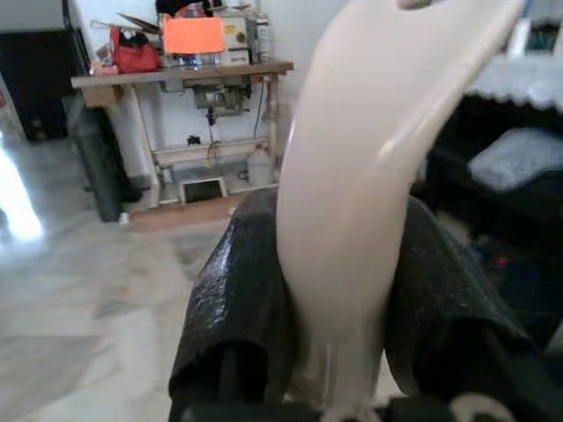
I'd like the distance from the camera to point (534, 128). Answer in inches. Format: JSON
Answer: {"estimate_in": 39.5}
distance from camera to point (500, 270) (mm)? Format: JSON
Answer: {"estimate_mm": 879}
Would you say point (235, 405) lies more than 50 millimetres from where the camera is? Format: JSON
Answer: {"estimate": true}
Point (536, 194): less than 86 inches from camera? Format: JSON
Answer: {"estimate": true}
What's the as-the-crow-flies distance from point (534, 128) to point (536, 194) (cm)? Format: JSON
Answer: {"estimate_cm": 23.2}
